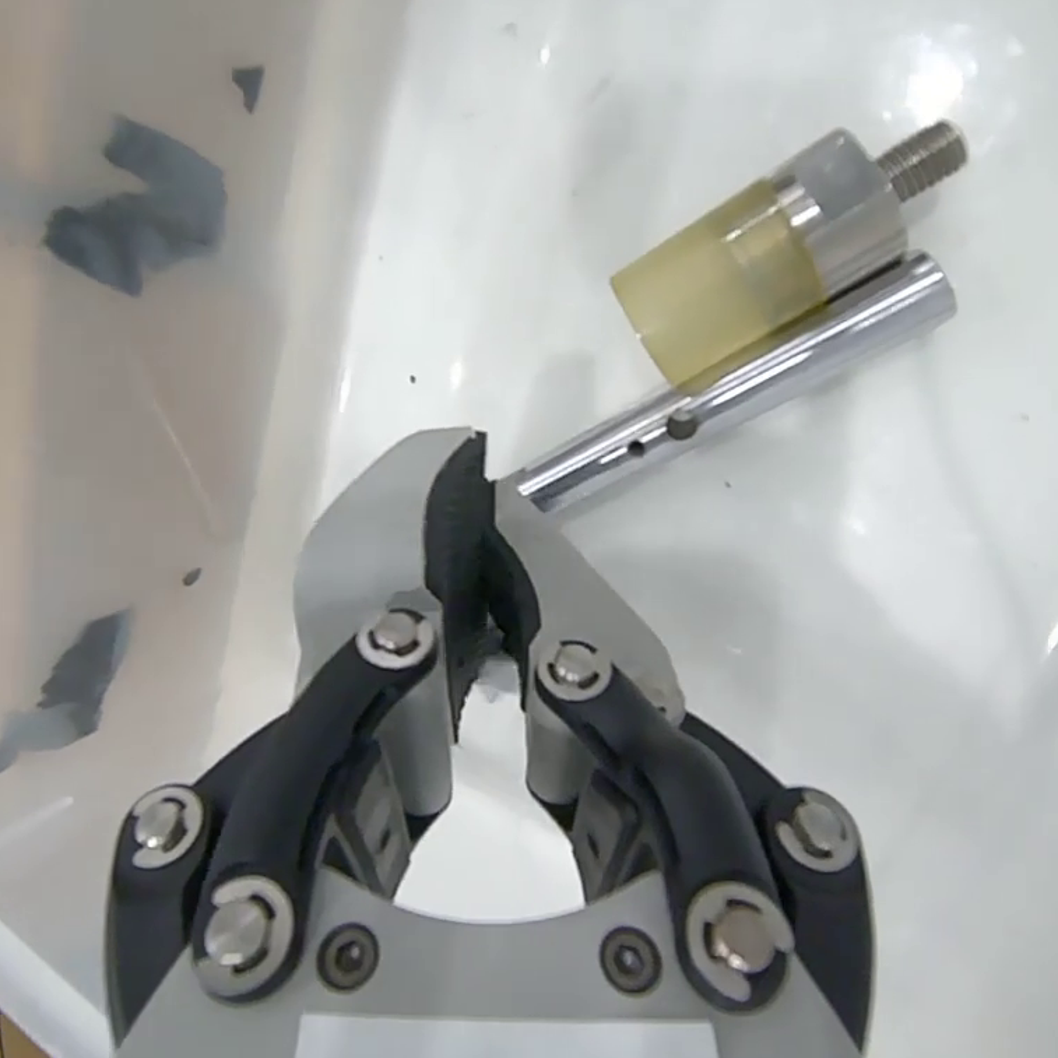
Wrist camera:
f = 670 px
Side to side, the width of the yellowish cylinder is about 32 millimeters.
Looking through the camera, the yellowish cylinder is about 121 millimeters away.
